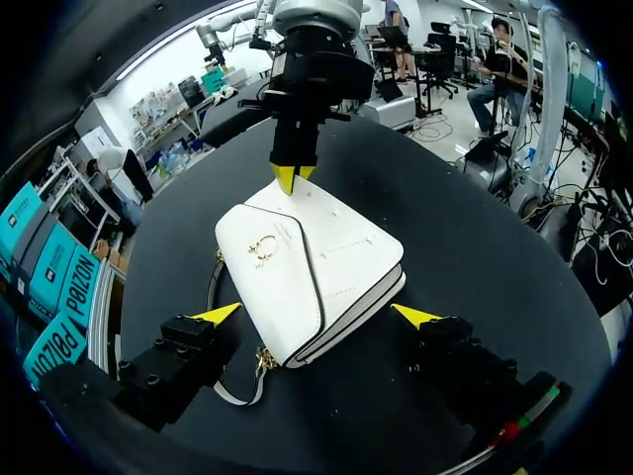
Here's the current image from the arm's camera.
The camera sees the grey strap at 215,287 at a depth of 26.2 cm.
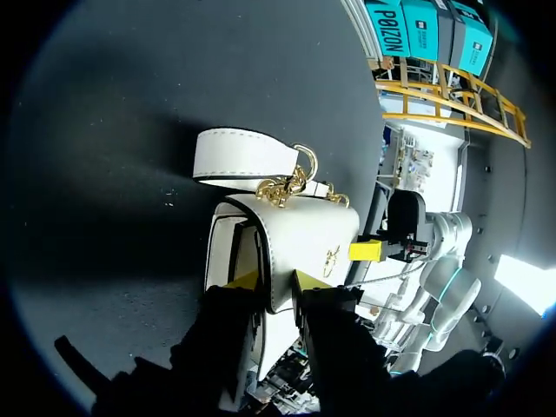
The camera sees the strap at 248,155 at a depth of 7.8 cm.
